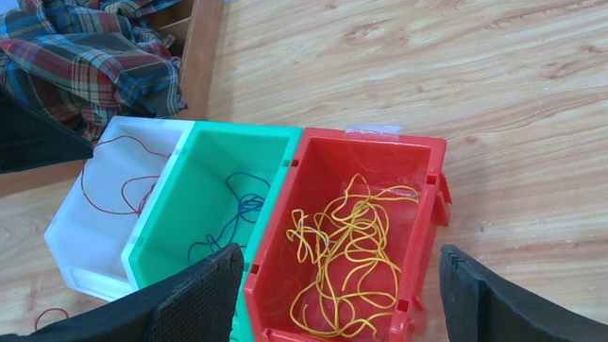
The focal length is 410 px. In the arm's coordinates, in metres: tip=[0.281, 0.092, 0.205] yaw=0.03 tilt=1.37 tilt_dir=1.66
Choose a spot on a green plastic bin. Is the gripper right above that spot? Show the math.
Green plastic bin: pixel (227, 148)
Where the gripper would land: (410, 321)
Offset right in the picture: about -0.172 m
Offset up in the picture: about 0.179 m
Picture right, in the arm's axes = (cos(yaw), sin(yaw)) = (cos(0.03), sin(0.03)) = (1.000, 0.030)
Picture up, in the arm's axes = (-sin(yaw), cos(yaw)) = (-0.030, 1.000)
Move = offset right * picture right + offset up * picture up = -0.172 * (1.000, 0.030) + 0.179 * (-0.030, 1.000) = (-0.177, 0.174) m
New position = tip + move = (0.281, 0.092) + (-0.177, 0.174) = (0.104, 0.266) m
Distance to move = sqrt((-0.177)^2 + 0.174^2) = 0.248 m
Lined up (within 0.02 m)? 0.248 >= 0.02, so no
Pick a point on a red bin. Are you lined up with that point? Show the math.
Red bin: pixel (401, 160)
Where the gripper would land: (410, 321)
Offset right in the picture: about -0.001 m
Offset up in the picture: about 0.125 m
Picture right, in the arm's axes = (cos(yaw), sin(yaw)) = (cos(0.03), sin(0.03)) = (1.000, 0.030)
Picture up, in the arm's axes = (-sin(yaw), cos(yaw)) = (-0.030, 1.000)
Move = offset right * picture right + offset up * picture up = -0.001 * (1.000, 0.030) + 0.125 * (-0.030, 1.000) = (-0.005, 0.125) m
New position = tip + move = (0.281, 0.092) + (-0.005, 0.125) = (0.276, 0.217) m
Distance to move = sqrt((-0.005)^2 + 0.125^2) = 0.125 m
Lined up (within 0.02 m)? 0.125 >= 0.02, so no
